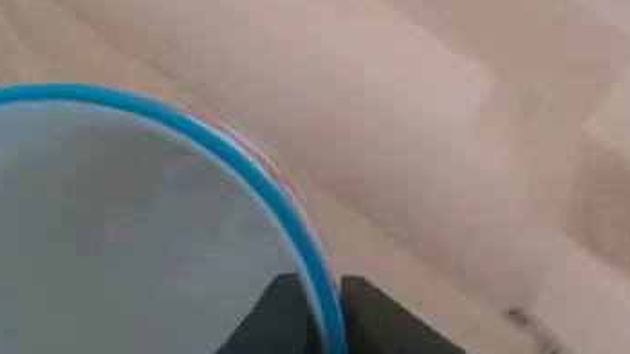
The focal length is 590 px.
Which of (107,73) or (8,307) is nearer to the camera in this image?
(8,307)

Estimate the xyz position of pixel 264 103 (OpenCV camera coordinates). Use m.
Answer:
(-0.026, -0.037, 0.301)

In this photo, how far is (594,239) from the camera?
0.297 metres

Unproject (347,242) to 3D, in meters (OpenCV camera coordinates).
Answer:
(0.014, 0.030, 0.264)

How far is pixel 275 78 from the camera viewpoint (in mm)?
300

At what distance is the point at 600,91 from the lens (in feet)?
0.957

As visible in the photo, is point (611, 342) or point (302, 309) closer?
point (302, 309)

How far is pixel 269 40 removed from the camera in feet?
0.981

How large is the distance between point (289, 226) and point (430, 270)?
0.191m

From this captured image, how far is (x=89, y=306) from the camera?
119mm

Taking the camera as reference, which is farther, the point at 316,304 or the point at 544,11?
the point at 544,11

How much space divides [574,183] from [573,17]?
0.261ft

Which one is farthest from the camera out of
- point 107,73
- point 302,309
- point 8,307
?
point 107,73

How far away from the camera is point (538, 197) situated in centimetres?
29.7

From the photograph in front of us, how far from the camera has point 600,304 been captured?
299mm

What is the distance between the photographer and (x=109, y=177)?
113 millimetres

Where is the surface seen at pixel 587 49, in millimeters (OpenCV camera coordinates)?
(130, -60, 291)

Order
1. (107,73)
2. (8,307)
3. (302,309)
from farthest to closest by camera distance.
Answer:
(107,73), (8,307), (302,309)

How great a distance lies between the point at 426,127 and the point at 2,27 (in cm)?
20.8

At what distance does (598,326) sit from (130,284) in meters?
0.260

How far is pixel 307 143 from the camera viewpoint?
0.989 feet

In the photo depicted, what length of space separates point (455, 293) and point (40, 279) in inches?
7.64

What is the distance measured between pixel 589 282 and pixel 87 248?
0.855 feet
